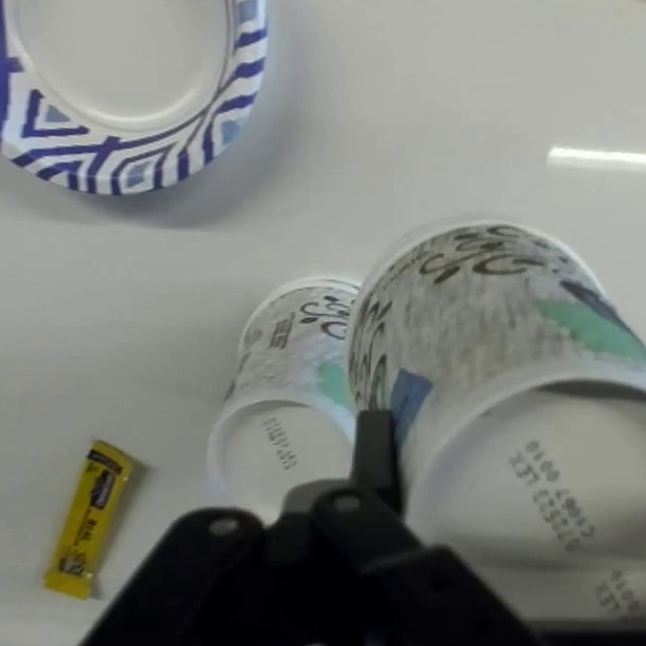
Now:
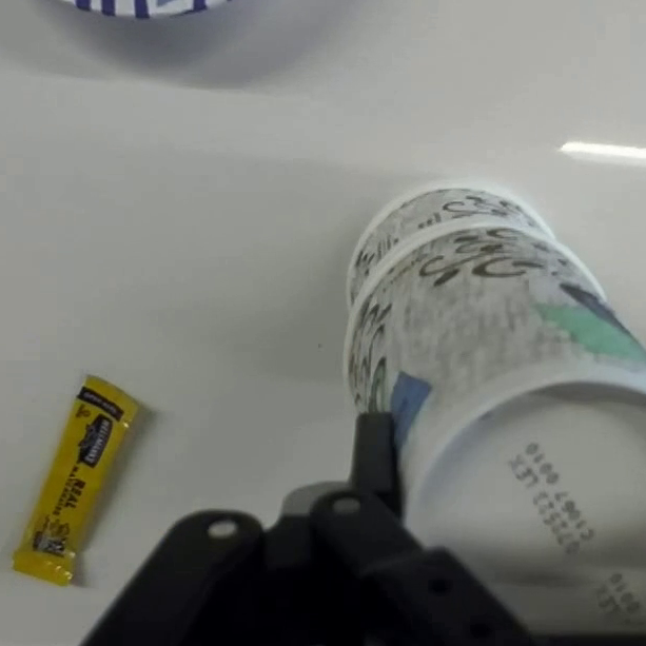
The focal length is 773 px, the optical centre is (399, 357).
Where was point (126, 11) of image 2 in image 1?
[105, 191]
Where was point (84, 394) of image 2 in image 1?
[92, 455]
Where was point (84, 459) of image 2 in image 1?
[95, 504]
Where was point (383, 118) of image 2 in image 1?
[309, 247]
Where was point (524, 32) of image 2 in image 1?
[412, 183]
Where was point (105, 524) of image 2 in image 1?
[114, 551]
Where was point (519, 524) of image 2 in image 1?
moved
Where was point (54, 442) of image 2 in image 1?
[71, 491]
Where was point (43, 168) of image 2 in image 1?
[55, 288]
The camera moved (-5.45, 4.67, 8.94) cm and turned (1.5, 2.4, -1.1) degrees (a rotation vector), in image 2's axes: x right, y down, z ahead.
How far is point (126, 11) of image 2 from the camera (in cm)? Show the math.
Match in image 1: (105, 191)
Lens distortion: small
With the camera's turn undone = (105, 191) rotated by (-1.5, -2.4, 1.1) degrees = (72, 203)
Disparity in y = 203 − 11 = 192 px
Pixels from centre = 203 − 357 = -154 px
Depth = (focal length × move down − pixels from centre × move ahead) / disparity = (773 × 4.67 − (-154) × 8.94) / 192 = (3609.91 − (-1376.76)) / 192 = 4986.67 / 192 = 26.0 cm
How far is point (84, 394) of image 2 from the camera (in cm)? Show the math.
Match in image 1: (92, 455)
Lens distortion: small
With the camera's turn undone = (92, 455) rotated by (-1.5, -2.4, 1.1) degrees = (51, 471)
Disparity in y = 471 − 394 = 77 px
Pixels from centre = 471 − 357 = 114 px
Depth = (focal length × move down − pixels from centre × move ahead) / disparity = (773 × 4.67 − 114 × 8.94) / 77 = (3609.91 − 1019.16) / 77 = 2590.75 / 77 = 33.6 cm
